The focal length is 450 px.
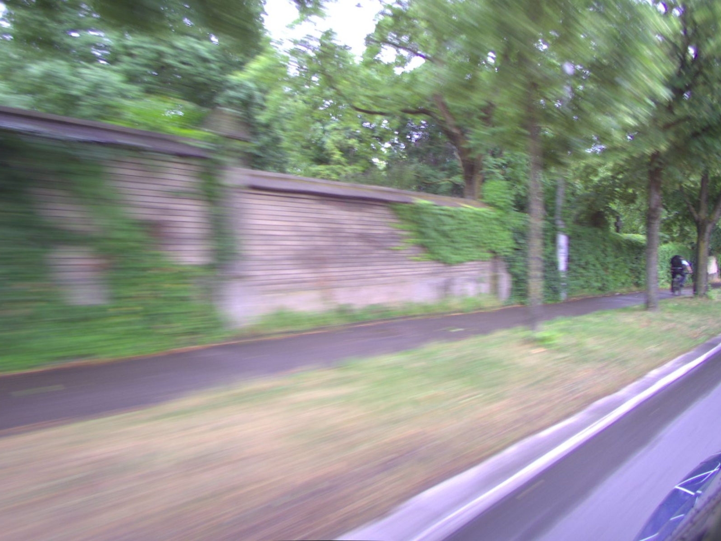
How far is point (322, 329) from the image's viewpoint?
24.2 feet

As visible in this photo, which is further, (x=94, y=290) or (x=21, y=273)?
(x=94, y=290)

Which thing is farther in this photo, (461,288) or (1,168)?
(461,288)

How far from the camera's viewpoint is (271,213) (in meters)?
7.12

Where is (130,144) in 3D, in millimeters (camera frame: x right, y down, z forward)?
(-2867, -1514, 5378)

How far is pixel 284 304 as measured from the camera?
24.1 ft

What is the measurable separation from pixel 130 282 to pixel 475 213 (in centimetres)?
831

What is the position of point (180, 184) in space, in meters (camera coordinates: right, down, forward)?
(-2.50, -1.15, 6.01)

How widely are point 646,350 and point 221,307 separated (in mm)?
6165

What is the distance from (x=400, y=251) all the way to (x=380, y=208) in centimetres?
108

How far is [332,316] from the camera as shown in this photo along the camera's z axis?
25.7 feet

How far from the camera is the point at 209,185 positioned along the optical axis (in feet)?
20.5

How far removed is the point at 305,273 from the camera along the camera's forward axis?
770cm

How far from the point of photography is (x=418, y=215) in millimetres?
9735

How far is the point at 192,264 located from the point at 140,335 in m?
1.24

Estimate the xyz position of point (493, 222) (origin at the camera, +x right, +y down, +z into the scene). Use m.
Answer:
(3.47, -1.22, 11.98)

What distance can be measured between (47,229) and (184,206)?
1.72 meters

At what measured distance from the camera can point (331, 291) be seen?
806cm

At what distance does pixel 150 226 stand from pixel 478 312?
7.69 metres

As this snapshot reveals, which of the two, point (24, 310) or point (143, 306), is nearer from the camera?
point (24, 310)

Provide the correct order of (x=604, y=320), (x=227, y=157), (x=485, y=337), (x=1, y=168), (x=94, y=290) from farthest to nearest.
(x=604, y=320), (x=485, y=337), (x=227, y=157), (x=94, y=290), (x=1, y=168)

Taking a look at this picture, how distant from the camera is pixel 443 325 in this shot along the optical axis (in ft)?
28.0

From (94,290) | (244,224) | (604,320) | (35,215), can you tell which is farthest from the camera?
(604,320)
